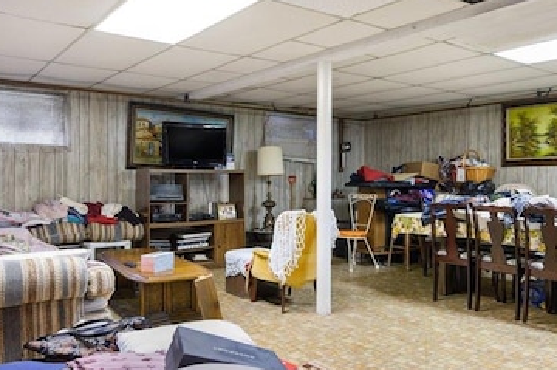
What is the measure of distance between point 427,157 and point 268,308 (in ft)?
13.9

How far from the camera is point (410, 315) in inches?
169

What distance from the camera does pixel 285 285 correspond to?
4.56m

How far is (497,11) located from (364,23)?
0.87 m

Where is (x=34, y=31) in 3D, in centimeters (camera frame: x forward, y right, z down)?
(376, -176, -111)

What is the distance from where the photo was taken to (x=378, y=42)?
3815mm

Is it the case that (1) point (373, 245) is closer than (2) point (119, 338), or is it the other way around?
(2) point (119, 338)

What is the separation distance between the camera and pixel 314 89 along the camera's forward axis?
608cm

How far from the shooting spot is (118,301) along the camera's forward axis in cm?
481

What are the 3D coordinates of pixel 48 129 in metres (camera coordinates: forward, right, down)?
(6.05, -2.67, -0.65)

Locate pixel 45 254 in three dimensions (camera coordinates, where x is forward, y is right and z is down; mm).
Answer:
(3037, -1361, 409)

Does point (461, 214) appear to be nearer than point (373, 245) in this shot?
Yes

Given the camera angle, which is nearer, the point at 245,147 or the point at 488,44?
the point at 488,44

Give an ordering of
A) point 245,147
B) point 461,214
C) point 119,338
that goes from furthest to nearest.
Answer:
point 245,147 → point 461,214 → point 119,338

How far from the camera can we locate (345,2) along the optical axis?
10.0ft

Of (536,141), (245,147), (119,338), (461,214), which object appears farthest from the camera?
(245,147)

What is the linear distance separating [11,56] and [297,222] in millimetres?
2915

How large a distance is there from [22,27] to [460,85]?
4395mm

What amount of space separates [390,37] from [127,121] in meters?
3.94

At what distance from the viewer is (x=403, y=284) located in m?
5.52

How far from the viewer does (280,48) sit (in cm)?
423

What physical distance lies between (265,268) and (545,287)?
254cm

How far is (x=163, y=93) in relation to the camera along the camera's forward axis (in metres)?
6.48
